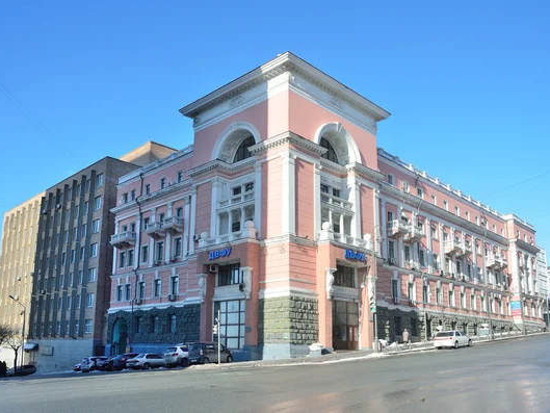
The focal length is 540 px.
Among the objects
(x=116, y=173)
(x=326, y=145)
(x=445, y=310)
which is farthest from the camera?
(x=116, y=173)

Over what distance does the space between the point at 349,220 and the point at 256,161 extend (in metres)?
9.62

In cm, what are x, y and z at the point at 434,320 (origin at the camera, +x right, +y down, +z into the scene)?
(1635, 1175, 5533)

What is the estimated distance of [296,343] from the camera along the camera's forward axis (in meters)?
38.4

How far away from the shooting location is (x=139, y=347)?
5326 cm

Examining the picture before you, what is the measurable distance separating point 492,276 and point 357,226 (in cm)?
3379

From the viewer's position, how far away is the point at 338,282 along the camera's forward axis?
43703 millimetres

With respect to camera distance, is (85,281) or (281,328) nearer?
(281,328)

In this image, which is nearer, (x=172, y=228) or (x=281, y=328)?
(x=281, y=328)

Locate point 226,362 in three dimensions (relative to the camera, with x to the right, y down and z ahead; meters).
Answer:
(-3.43, 10.97, 38.12)

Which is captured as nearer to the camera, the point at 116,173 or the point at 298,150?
the point at 298,150

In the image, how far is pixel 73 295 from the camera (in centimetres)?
6874

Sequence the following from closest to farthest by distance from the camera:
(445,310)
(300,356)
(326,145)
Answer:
(300,356) → (326,145) → (445,310)

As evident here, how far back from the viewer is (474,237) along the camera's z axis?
68.1 metres

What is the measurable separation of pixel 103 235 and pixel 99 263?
3403 mm

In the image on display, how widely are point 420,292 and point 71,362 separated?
139ft

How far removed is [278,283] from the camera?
3994 centimetres

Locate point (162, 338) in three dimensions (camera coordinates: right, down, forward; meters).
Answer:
(-10.46, 12.30, 50.59)

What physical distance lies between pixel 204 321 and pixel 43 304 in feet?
136

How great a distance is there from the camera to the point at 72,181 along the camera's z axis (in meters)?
74.5

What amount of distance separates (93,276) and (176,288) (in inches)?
755

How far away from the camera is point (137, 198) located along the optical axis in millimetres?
59097

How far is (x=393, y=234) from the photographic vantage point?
5166 cm
